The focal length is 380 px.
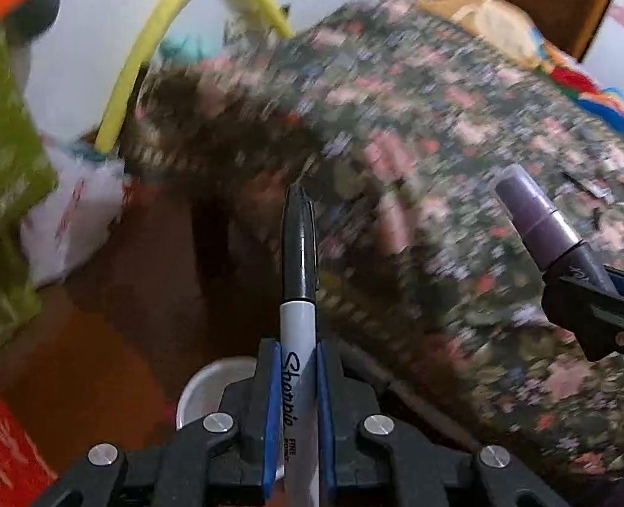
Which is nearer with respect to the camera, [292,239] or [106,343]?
[292,239]

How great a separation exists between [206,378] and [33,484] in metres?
0.341

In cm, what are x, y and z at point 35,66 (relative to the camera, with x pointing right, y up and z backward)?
(-66.8, 46.1, -64.7)

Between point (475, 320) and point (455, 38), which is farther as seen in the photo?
point (455, 38)

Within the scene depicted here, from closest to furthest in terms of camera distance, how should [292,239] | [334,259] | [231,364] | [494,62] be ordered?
[292,239], [334,259], [231,364], [494,62]

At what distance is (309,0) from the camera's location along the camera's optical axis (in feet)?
4.174

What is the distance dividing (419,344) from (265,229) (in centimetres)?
21.9

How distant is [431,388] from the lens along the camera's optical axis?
403 millimetres

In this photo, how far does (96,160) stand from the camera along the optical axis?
0.846 metres

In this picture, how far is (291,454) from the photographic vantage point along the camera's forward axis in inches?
4.09

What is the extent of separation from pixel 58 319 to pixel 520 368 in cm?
84.6

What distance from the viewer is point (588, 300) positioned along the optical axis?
0.109 meters

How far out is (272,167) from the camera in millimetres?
414

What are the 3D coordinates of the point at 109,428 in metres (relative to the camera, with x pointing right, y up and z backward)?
(-0.379, -0.331, -0.579)

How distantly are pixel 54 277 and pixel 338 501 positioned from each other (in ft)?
2.877

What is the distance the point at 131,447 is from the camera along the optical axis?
0.570 metres

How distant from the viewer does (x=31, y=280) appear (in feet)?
2.188

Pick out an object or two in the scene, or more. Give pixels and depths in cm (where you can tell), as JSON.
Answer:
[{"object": "white plastic bag", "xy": [74, 224], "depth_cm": 70.2}, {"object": "yellow hoop", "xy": [190, 16]}]
